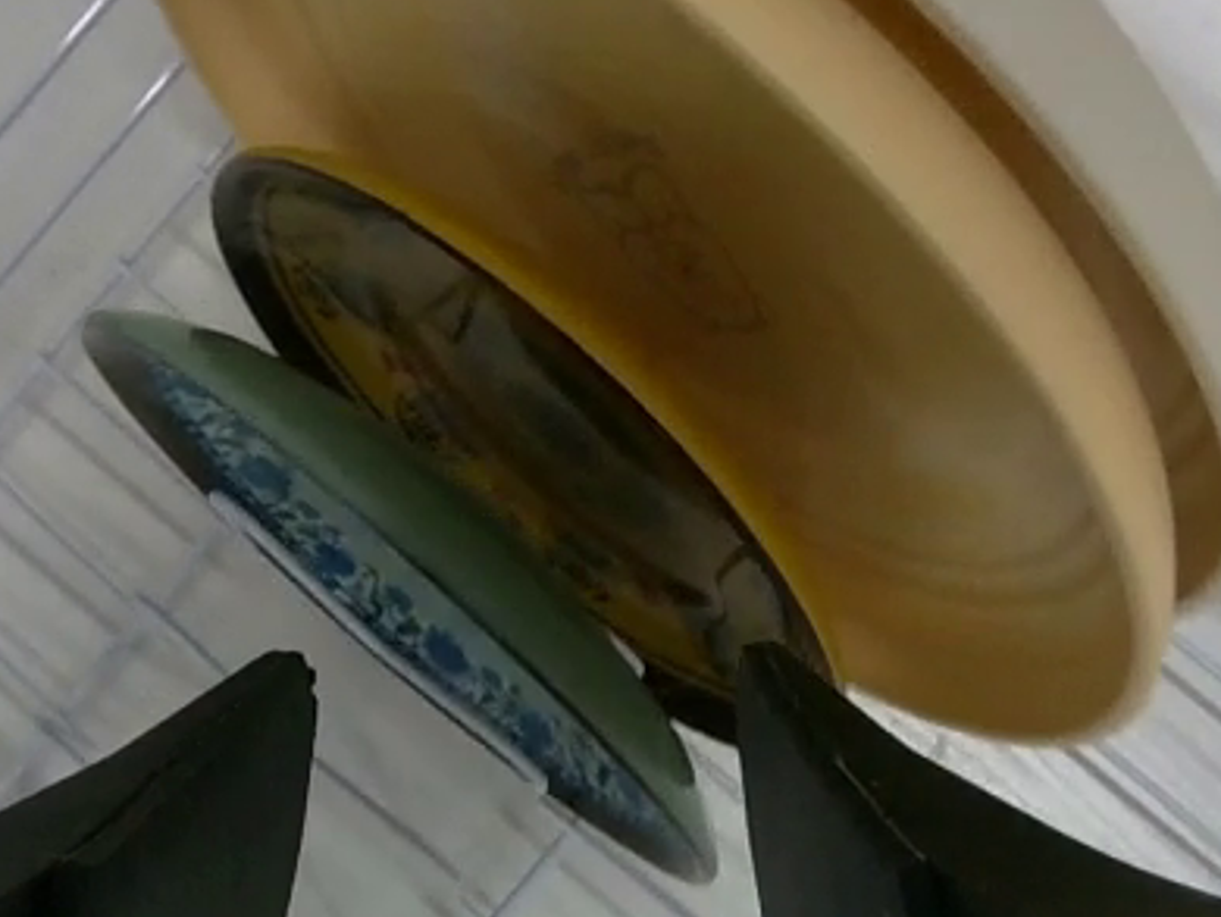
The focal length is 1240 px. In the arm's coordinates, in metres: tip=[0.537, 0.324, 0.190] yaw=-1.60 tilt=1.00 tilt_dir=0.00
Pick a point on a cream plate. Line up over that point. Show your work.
Cream plate: at (1031, 104)
Spot straight below the gripper: (536, 675)
Error right in the image ~ 0.051 m
Error up in the image ~ 0.054 m
Image right, in the arm's axes = (cos(yaw), sin(yaw)) = (cos(-1.60), sin(-1.60)) = (-0.029, -1.000)
Image up, in the arm's axes = (-sin(yaw), cos(yaw)) = (1.000, -0.029)
Move = error right * image right + error up * image up = 0.051 * (-0.029, -1.000) + 0.054 * (1.000, -0.029) = (0.053, -0.053) m
Target = tip + move = (0.537, 0.324) + (0.053, -0.053) = (0.590, 0.271) m
Distance to move = sqrt(0.053**2 + (-0.053)**2) = 0.075 m
Lined up to begin with (within 0.02 m)? 0.075 >= 0.02, so no
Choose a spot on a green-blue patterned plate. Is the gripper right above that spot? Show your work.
Green-blue patterned plate: at (408, 583)
Spot straight below the gripper: (536, 675)
Error right in the image ~ -0.017 m
Error up in the image ~ 0.012 m
Image right, in the arm's axes = (cos(yaw), sin(yaw)) = (cos(-1.60), sin(-1.60)) = (-0.029, -1.000)
Image up, in the arm's axes = (-sin(yaw), cos(yaw)) = (1.000, -0.029)
Move = error right * image right + error up * image up = -0.017 * (-0.029, -1.000) + 0.012 * (1.000, -0.029) = (0.012, 0.017) m
Target = tip + move = (0.537, 0.324) + (0.012, 0.017) = (0.549, 0.341) m
Distance to move = sqrt(0.012**2 + 0.017**2) = 0.021 m
Lined up (within 0.02 m)? 0.021 >= 0.02, so no
